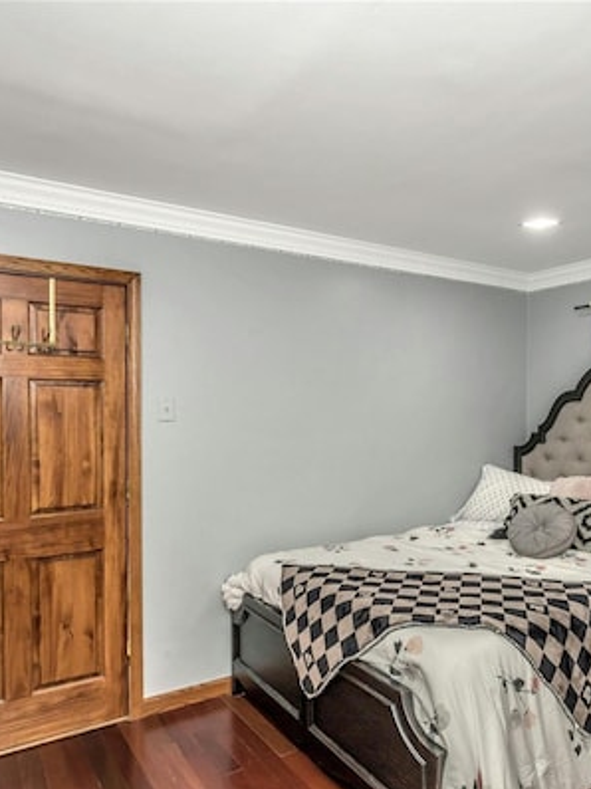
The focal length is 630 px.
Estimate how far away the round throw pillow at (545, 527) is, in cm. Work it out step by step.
Opposite edges: (506, 531), (576, 531)
Real size: about 36.1 cm
Size in the image = 576 - 506 = 70 px
Depth = focal length * real size / size in the image = 630 * 36.1 / 70 = 324.9 cm
